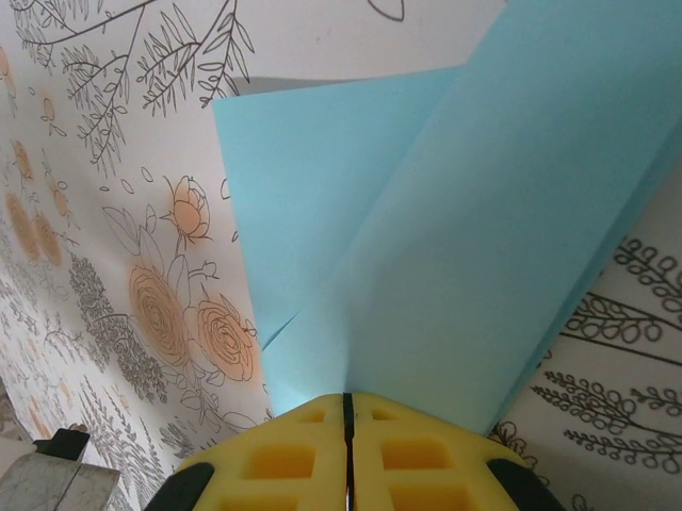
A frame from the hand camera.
In terms of distance to the camera, between point [310, 21] and point [197, 430] the larger belongs to point [197, 430].
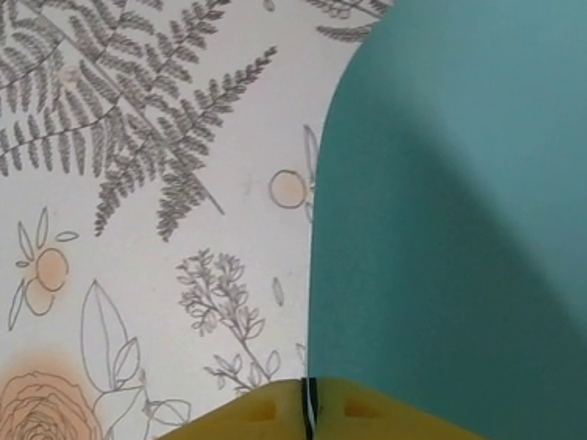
In terms of distance to the camera, between point [320, 325] and point [174, 344] the larger belongs to point [174, 344].
